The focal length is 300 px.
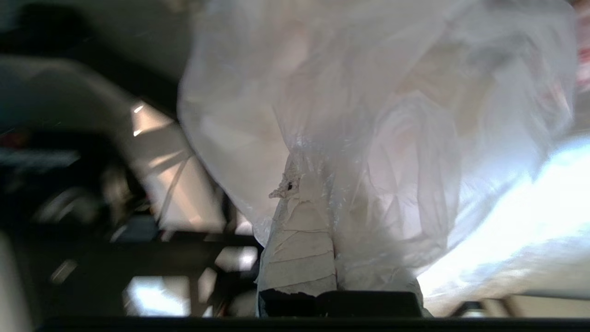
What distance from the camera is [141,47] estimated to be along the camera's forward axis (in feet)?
1.86

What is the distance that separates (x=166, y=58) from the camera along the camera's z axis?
58.2 cm

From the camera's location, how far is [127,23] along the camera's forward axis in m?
0.54

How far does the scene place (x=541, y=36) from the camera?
59.2 cm

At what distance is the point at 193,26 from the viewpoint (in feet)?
1.80

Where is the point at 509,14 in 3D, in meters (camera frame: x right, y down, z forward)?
(0.413, -0.293, 0.566)

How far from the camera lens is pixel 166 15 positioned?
0.54 meters

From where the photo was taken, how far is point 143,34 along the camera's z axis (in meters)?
0.55

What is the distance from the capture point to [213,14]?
53.6 cm

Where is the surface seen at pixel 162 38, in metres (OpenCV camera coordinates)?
(-0.249, -0.242, 0.560)

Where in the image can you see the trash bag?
[368,115]
